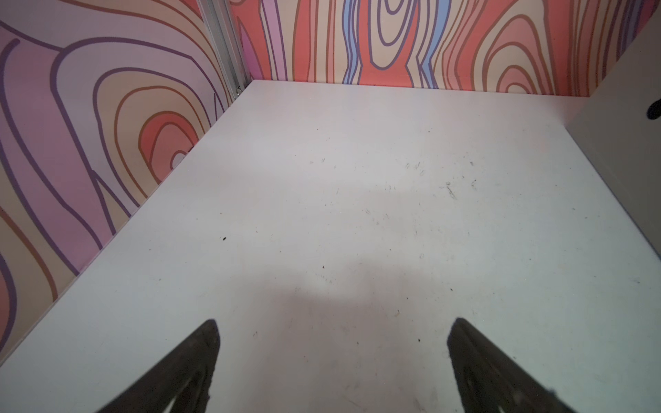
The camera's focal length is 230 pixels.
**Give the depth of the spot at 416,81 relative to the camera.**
39.7cm

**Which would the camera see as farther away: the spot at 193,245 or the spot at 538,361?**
The spot at 193,245

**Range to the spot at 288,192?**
24.1cm

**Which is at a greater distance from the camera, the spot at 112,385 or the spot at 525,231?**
The spot at 525,231

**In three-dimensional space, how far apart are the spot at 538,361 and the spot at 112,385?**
26.6cm

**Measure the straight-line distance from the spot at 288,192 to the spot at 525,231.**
21.8cm

